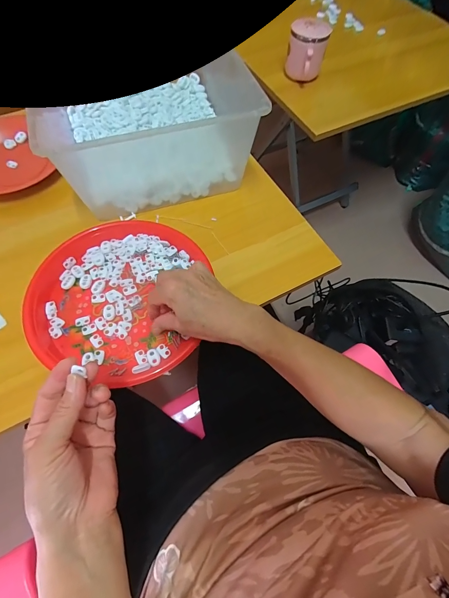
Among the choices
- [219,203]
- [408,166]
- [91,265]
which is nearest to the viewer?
[91,265]

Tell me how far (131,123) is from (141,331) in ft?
1.196

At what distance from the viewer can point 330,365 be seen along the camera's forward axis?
12.04 inches

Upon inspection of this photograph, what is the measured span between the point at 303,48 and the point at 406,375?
0.656m

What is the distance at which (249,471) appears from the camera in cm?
30.5

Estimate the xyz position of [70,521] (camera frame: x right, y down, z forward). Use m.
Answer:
(-0.109, 0.157, 0.203)

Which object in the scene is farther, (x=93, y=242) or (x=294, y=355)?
(x=93, y=242)

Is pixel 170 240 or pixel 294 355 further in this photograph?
pixel 170 240

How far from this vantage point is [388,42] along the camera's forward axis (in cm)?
92.1

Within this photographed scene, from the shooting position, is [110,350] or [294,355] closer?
[294,355]

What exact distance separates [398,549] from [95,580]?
0.705 feet

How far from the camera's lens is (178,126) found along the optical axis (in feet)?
1.632

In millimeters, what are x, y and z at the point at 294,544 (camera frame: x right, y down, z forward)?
(57, 200, 234)

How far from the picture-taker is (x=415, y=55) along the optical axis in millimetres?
871

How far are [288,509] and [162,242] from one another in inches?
14.27

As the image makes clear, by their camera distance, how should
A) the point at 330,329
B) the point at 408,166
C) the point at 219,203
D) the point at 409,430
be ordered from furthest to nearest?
the point at 408,166 > the point at 330,329 > the point at 219,203 > the point at 409,430

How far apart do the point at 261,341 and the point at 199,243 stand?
0.206 meters

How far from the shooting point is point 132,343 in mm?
375

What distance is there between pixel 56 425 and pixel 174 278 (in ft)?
0.561

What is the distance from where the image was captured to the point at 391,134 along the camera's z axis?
3.542ft

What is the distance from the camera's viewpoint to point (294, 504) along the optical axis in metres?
0.270

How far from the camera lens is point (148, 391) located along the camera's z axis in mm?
788

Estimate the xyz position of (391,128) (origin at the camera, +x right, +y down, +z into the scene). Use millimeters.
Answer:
(600, -614, 1063)
